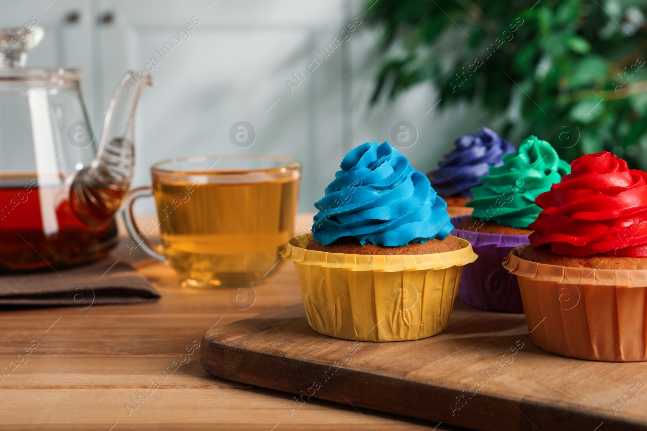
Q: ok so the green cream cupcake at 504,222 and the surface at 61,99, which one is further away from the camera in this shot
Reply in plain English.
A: Measured from the camera, the farther of the green cream cupcake at 504,222 and the surface at 61,99 is the surface at 61,99.
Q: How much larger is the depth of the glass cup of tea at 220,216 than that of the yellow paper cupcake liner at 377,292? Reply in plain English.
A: Depth-wise, the glass cup of tea at 220,216 exceeds the yellow paper cupcake liner at 377,292 by 9.2 cm.
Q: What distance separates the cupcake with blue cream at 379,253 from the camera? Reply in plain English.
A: In this image, the depth of the cupcake with blue cream at 379,253 is roughly 40.3 cm.
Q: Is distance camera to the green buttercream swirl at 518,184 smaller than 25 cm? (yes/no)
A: no
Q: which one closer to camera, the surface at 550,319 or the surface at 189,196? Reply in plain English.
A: Checking the surface at 550,319 against the surface at 189,196, the one with less depth is the surface at 550,319.
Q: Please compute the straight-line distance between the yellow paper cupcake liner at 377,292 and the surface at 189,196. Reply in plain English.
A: The distance from the yellow paper cupcake liner at 377,292 to the surface at 189,196 is 13.6 cm.
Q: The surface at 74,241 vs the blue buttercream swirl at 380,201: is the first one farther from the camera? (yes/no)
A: yes
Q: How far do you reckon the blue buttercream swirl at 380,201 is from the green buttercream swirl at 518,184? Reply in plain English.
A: distance from the blue buttercream swirl at 380,201 to the green buttercream swirl at 518,184 is roughly 8.5 cm
